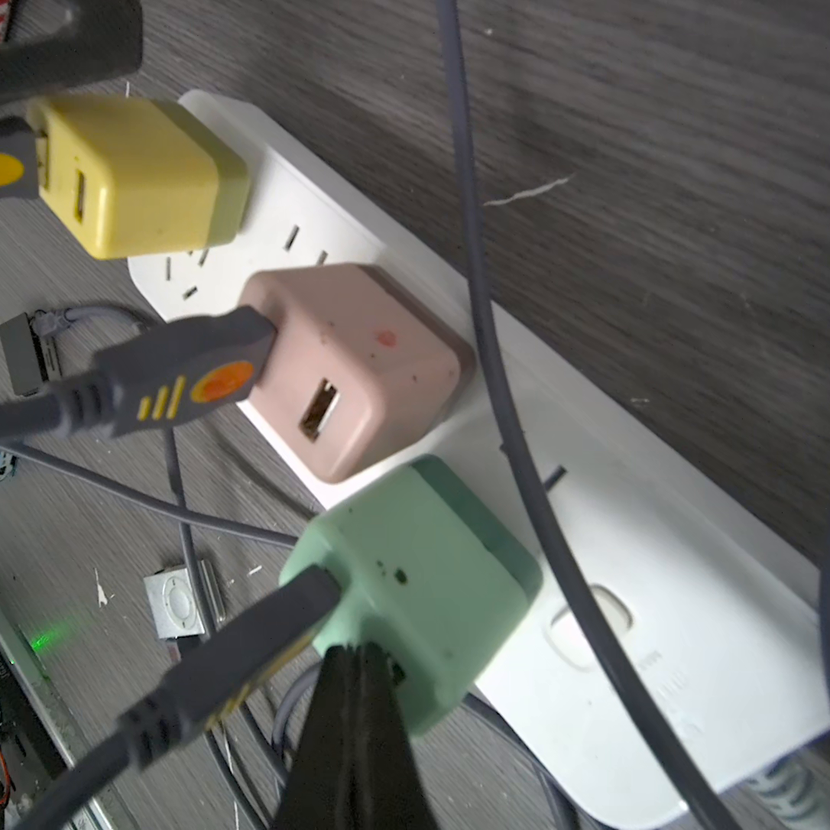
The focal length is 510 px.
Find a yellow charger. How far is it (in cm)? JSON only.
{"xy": [144, 182], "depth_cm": 12.6}
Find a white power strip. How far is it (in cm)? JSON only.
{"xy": [705, 586], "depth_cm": 10.5}
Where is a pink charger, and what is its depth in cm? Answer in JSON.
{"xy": [368, 366], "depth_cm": 9.2}
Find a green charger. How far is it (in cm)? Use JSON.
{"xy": [435, 573], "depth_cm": 10.2}
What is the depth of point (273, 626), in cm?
8.6
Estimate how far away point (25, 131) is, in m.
0.124
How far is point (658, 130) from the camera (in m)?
0.124
